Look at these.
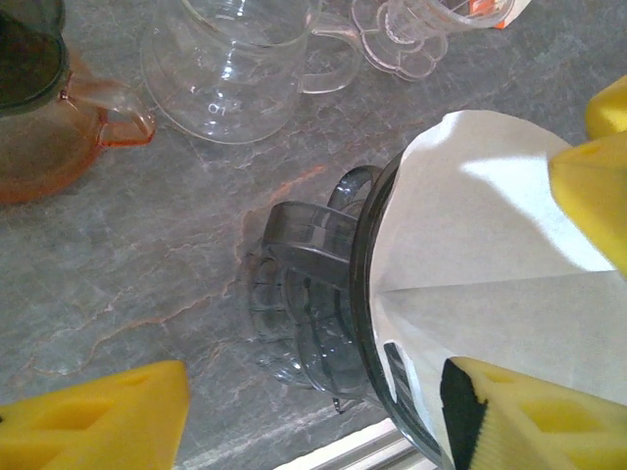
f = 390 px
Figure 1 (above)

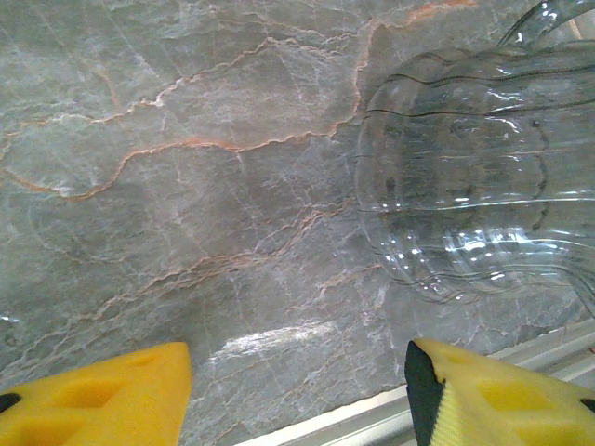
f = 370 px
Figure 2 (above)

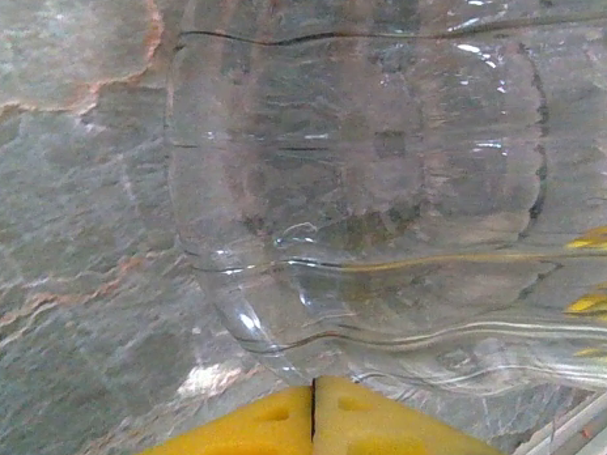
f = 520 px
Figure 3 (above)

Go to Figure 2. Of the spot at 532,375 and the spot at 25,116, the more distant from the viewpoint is the spot at 25,116.
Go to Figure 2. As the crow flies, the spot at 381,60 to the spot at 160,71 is 9.6 cm.
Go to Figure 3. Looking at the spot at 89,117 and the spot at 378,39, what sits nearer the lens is the spot at 89,117.
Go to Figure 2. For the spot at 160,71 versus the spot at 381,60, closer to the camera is the spot at 160,71.
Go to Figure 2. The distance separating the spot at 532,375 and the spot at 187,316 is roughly 9.9 cm.
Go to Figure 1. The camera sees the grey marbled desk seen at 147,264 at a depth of 23.8 cm.
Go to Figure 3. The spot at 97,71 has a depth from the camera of 9.1 cm.
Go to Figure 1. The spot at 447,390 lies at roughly 9.0 cm from the camera.
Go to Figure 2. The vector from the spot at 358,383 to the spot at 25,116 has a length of 15.7 cm.
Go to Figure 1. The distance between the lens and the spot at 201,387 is 23.7 cm.
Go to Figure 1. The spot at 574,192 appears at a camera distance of 10.3 cm.
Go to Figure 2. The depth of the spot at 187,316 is 12.5 cm.
